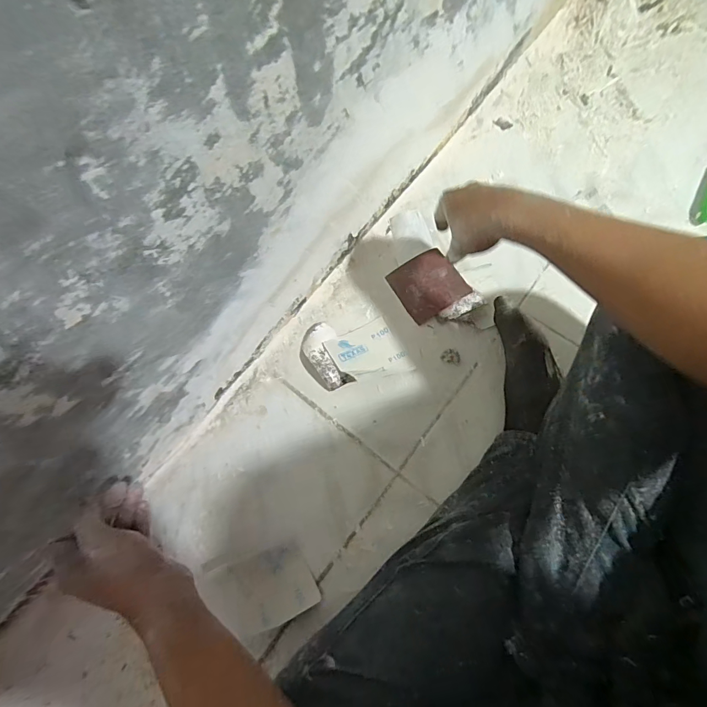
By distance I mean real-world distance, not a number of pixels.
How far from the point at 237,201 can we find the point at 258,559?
415mm

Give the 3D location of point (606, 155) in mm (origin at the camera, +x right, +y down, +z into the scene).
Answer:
(440, -344, 721)

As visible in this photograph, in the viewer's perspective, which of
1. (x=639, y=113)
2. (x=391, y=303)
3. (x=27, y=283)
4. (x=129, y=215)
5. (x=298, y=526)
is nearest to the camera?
(x=27, y=283)

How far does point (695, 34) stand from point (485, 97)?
0.46m

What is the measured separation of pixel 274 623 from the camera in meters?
0.48

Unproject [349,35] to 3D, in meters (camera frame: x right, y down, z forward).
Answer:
(-0.003, -0.285, 0.372)

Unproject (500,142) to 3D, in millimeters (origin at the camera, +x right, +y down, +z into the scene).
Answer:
(261, -375, 738)

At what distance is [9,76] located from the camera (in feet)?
0.64

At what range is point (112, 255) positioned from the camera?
0.985ft

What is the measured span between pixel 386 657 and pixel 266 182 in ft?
1.46

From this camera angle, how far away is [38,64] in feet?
0.66

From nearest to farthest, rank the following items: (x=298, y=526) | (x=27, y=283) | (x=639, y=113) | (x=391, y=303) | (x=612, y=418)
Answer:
(x=27, y=283)
(x=612, y=418)
(x=298, y=526)
(x=391, y=303)
(x=639, y=113)

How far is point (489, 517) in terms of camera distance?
1.473 ft

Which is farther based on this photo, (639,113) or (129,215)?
(639,113)

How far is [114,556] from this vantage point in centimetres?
34.7

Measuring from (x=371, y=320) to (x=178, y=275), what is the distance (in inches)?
12.23

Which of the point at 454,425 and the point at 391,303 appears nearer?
the point at 454,425

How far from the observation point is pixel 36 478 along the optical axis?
0.38 metres

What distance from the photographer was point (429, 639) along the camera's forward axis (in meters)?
0.37

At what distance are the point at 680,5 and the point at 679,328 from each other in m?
0.98

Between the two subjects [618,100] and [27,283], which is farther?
[618,100]

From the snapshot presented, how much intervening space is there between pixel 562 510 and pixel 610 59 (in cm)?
87.4

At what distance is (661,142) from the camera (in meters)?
0.72
